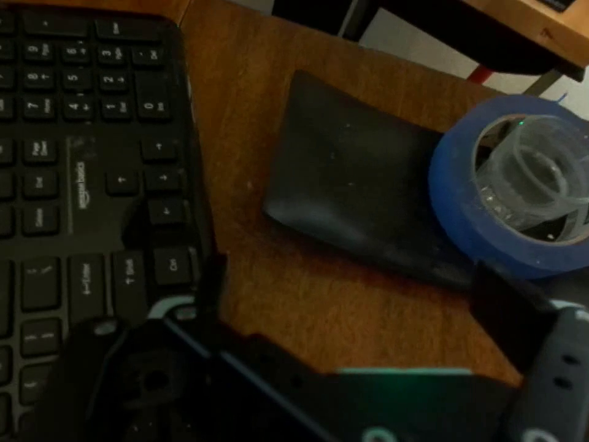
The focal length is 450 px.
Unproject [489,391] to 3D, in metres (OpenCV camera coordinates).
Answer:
(0.039, 0.034, 0.094)

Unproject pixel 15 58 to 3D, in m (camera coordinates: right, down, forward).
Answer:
(-0.153, -0.089, 0.238)

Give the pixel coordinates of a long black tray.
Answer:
(353, 172)

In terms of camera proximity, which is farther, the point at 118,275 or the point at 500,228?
the point at 500,228

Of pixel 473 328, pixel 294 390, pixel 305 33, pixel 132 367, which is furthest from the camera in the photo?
pixel 305 33

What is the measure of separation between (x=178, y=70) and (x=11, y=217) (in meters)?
0.13

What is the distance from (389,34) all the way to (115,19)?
1250 mm

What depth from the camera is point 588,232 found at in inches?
10.30

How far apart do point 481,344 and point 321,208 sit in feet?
0.40

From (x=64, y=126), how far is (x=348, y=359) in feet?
0.64

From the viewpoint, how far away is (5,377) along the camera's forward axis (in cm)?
17.9

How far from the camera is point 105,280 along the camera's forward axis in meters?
0.21

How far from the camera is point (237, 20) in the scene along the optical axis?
31.8cm

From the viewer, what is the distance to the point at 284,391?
0.08 metres

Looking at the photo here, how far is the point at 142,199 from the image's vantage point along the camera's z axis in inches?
9.10

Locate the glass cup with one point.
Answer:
(542, 166)

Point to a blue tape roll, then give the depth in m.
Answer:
(456, 189), 0.255 m

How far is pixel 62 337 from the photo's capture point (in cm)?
19.3

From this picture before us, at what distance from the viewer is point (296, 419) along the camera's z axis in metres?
0.07

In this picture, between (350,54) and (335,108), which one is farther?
(350,54)
